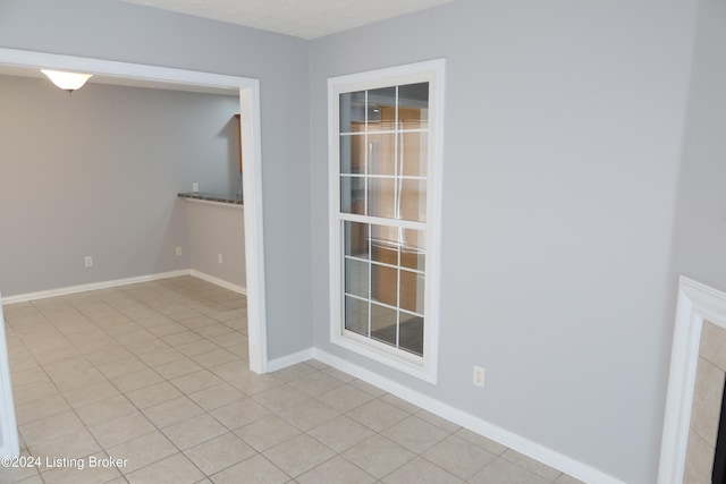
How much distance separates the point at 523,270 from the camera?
2.57 m

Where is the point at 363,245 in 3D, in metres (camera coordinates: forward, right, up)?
(3.58, 0.00, -0.03)

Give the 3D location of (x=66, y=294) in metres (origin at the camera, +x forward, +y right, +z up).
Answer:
(5.70, -3.48, -0.61)

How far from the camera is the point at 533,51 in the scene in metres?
2.39

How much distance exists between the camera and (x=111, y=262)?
6012mm

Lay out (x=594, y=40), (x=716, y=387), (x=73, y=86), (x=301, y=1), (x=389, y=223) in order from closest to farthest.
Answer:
(x=716, y=387)
(x=594, y=40)
(x=301, y=1)
(x=389, y=223)
(x=73, y=86)

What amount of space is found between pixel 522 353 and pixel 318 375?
164 centimetres

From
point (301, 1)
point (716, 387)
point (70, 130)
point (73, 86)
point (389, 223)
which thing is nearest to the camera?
point (716, 387)

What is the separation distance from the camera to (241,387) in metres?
3.46

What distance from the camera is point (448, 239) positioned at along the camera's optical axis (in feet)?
9.46

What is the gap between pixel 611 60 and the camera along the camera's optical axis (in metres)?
2.13

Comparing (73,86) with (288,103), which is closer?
(288,103)

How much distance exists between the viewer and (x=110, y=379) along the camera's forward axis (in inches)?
140

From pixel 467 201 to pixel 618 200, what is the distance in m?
0.80

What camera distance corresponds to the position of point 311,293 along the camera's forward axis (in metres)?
3.92

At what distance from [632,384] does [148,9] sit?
323 cm

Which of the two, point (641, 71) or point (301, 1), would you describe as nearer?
point (641, 71)

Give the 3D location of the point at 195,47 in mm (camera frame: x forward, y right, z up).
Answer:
(3045, -1049, 1223)

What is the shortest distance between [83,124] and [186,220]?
1.66 meters

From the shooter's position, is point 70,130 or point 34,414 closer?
point 34,414

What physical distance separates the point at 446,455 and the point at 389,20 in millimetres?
2603

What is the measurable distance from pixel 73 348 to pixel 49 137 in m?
2.66

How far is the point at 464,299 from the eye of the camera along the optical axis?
2855 mm
